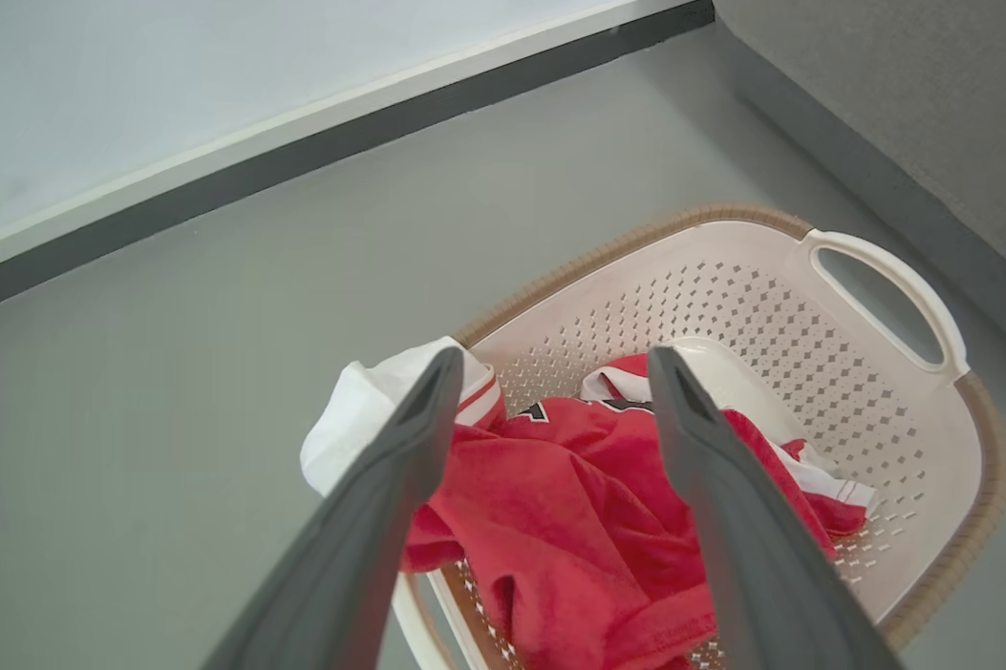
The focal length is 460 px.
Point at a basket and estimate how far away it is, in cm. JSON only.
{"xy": [715, 275], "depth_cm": 35.1}
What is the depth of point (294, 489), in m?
0.372
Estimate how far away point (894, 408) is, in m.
0.287
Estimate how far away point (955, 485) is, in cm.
23.5
